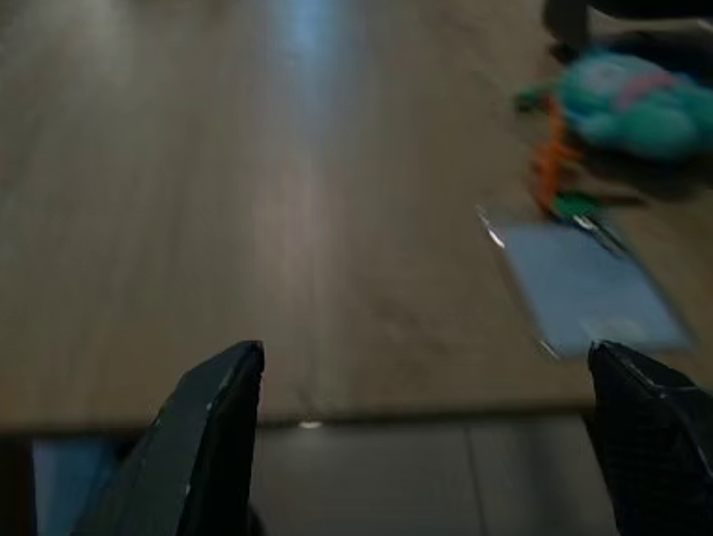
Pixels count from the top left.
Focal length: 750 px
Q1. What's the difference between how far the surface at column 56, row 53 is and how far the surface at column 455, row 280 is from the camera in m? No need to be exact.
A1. 0.23

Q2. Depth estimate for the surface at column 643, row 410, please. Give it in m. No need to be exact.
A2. 0.09

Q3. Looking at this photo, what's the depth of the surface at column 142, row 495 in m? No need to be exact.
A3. 0.07

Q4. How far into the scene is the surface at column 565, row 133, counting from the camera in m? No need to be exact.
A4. 0.43

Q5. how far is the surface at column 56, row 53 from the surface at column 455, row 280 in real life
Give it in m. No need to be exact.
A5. 0.39

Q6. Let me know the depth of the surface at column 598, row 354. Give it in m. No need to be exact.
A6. 0.11

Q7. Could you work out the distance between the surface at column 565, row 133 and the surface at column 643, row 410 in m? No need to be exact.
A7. 0.36

